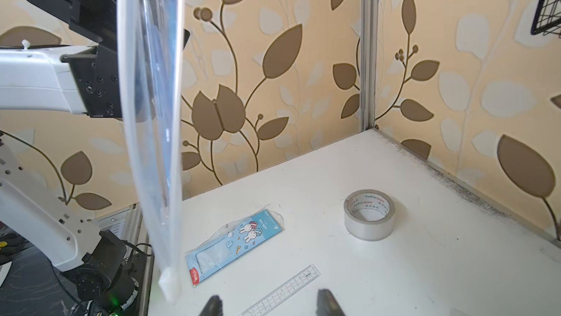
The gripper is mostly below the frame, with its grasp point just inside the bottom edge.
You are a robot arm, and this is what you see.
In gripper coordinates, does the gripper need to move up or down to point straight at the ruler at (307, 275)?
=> Down.
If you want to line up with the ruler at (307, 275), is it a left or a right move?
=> Right.
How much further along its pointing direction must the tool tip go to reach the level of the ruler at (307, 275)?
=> 26.2 cm.
